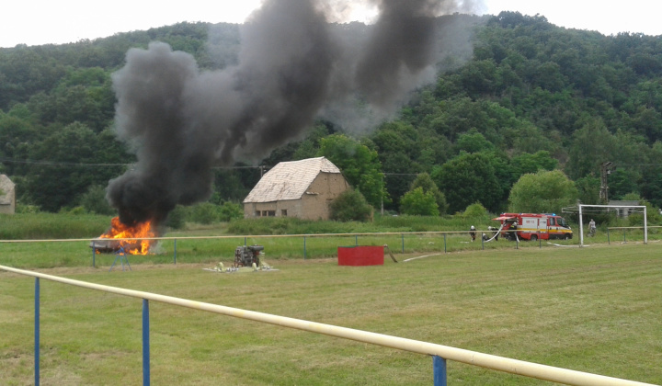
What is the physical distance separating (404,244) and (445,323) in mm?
24223

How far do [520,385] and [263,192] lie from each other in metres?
52.3

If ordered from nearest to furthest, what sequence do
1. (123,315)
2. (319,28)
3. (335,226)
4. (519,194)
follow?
(123,315) → (319,28) → (335,226) → (519,194)

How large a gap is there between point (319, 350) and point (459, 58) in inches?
2215

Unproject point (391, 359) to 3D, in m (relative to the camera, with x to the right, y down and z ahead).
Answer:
(0.43, 1.21, 4.54)

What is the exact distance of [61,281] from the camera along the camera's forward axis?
5.93m

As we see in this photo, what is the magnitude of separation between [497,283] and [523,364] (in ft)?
50.6

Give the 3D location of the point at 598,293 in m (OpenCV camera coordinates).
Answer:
(6.38, 2.40, 14.99)

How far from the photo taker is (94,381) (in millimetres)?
5559

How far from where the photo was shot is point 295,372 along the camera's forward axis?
6.54 metres

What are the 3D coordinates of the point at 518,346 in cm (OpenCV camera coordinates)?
(268, 219, 899)

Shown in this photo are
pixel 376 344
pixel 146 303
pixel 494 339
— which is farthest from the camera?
pixel 494 339

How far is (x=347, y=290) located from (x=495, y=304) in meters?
4.34

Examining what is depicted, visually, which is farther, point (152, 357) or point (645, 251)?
point (645, 251)

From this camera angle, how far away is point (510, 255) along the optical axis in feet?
101

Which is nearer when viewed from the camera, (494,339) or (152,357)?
(152,357)

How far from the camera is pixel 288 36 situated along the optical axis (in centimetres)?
2992

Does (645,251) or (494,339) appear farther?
(645,251)

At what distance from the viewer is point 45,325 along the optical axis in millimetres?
6508

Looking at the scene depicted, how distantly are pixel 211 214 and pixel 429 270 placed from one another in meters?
38.9

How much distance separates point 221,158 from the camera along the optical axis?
109 ft

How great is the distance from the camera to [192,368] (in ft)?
18.0

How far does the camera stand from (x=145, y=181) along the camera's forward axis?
3222cm
